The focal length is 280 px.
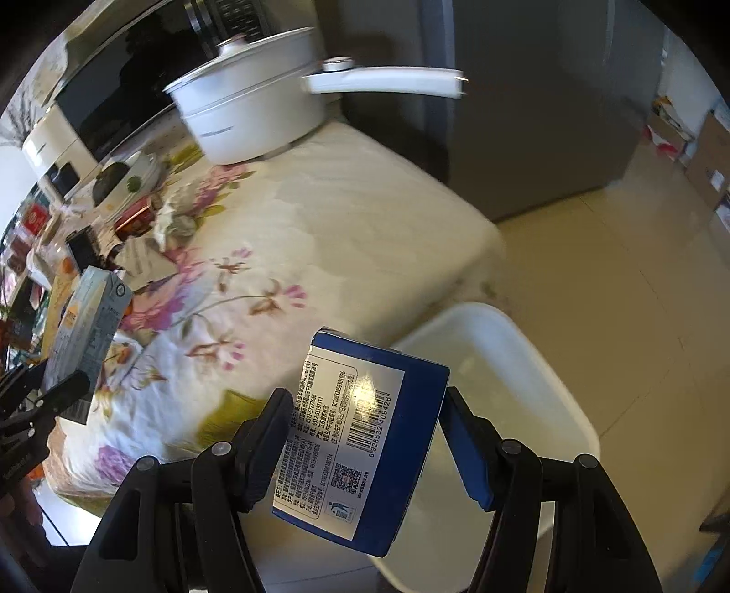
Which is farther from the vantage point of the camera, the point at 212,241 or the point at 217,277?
the point at 212,241

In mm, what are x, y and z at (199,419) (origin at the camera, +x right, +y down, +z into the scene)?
(-135, 80, 187)

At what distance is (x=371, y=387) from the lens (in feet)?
0.33

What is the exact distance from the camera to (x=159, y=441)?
0.597ft

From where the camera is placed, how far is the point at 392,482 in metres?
0.09

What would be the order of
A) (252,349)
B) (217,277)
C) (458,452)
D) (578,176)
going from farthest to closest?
(578,176) → (217,277) → (252,349) → (458,452)

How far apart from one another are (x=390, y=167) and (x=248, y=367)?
25.4 cm

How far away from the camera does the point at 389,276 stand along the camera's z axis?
21.8 centimetres

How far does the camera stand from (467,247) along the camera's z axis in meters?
0.22

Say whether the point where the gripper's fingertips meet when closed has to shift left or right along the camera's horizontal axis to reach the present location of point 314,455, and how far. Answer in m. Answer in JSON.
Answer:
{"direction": "left", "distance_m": 0.022}

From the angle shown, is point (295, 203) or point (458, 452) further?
point (295, 203)

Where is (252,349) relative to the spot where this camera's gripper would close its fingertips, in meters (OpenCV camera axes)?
(-0.090, -0.014, 0.077)

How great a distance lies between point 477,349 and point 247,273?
0.25 meters

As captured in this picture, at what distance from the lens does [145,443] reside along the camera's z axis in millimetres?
183

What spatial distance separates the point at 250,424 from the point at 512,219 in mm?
711

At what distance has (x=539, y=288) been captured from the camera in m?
0.52

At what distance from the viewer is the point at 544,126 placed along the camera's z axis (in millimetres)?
346

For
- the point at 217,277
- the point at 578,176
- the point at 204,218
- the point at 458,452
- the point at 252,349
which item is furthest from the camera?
the point at 578,176

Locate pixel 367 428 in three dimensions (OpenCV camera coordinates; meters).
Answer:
(0.000, 0.040, 0.098)

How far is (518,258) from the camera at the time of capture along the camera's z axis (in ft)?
1.81

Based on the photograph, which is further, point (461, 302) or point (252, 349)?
point (461, 302)

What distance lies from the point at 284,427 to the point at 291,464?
0.064 ft

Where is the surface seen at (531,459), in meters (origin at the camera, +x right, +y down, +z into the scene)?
(0.049, 0.041, 0.065)

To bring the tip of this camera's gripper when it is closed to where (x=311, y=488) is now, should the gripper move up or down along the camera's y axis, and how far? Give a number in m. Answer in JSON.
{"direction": "down", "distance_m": 0.032}

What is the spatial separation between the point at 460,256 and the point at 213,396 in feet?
0.75

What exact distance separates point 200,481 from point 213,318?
7.87 inches

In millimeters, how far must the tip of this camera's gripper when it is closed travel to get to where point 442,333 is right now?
147
